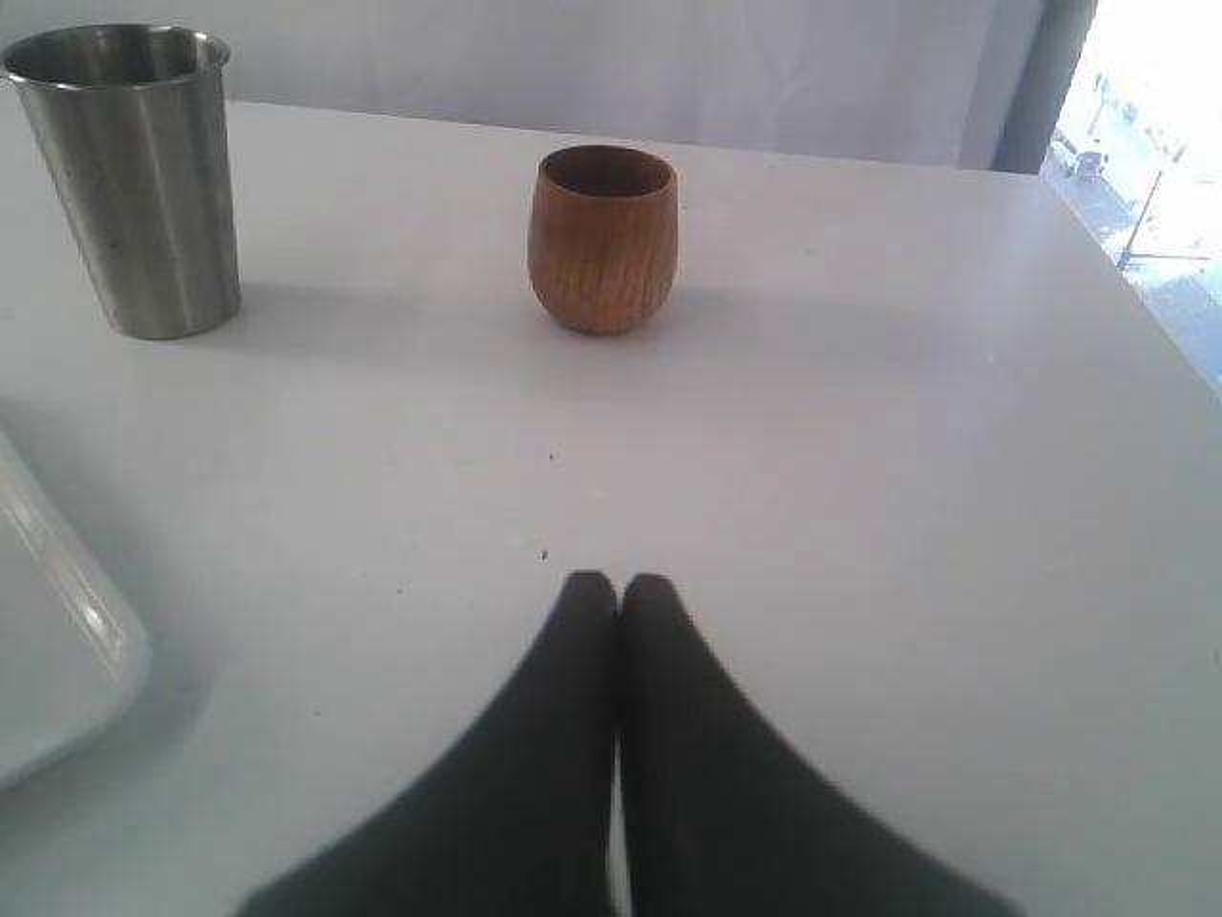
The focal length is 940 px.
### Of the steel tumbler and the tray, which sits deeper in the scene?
steel tumbler

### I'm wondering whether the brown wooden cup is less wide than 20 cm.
yes

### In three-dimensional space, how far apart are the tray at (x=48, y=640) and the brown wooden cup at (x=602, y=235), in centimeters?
26.9

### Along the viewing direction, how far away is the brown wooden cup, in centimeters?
43.5

